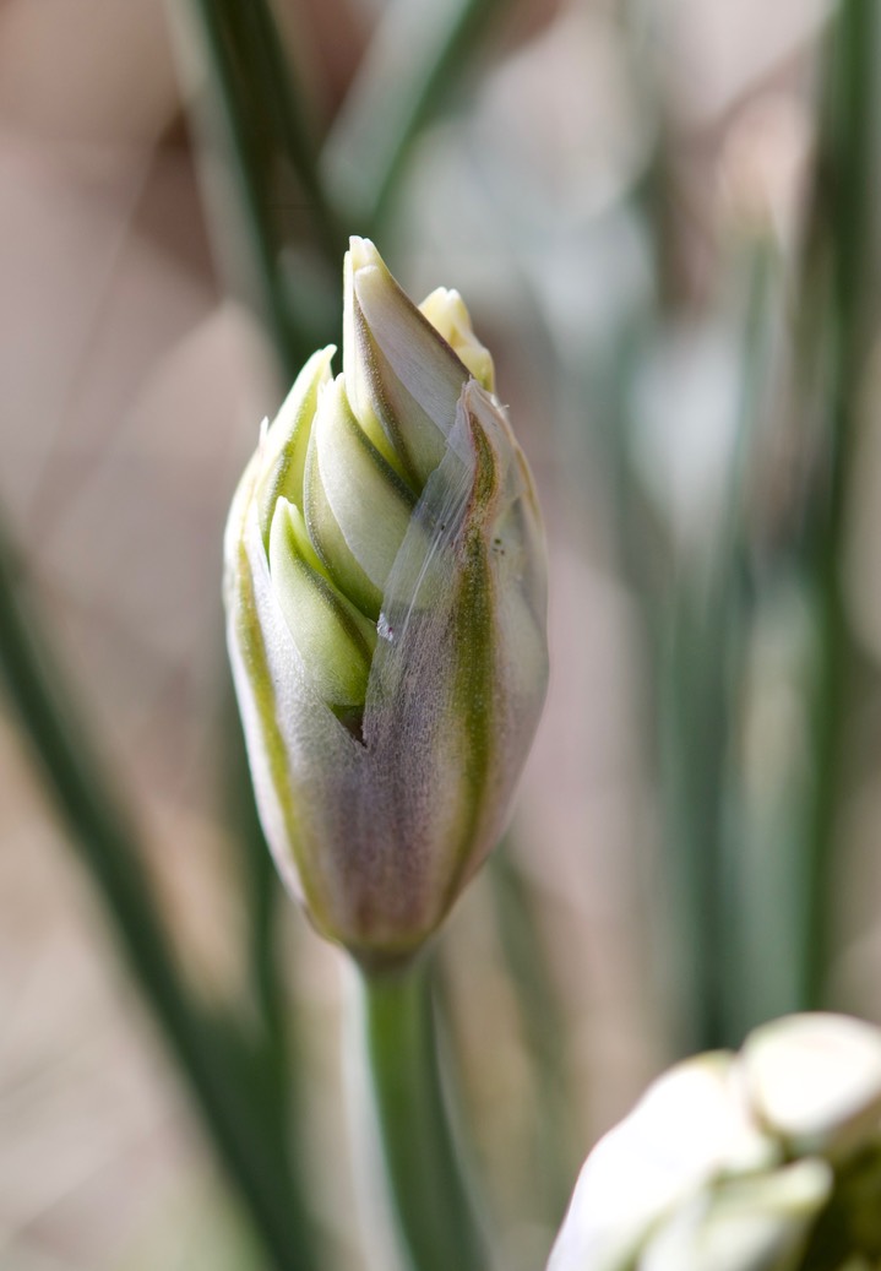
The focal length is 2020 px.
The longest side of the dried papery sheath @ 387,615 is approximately 25mm.
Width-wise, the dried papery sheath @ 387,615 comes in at 11mm.
